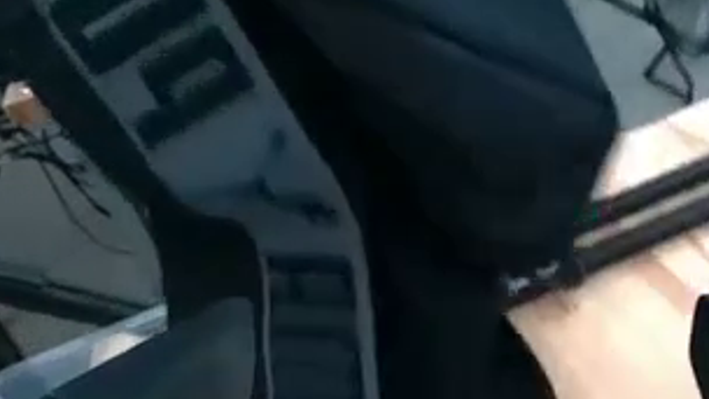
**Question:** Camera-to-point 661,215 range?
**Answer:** 27.5 inches

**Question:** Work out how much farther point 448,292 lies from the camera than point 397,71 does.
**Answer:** 1.0 inches

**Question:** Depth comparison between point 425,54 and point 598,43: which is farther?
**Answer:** Point 598,43

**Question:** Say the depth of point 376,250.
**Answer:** 6.1 inches

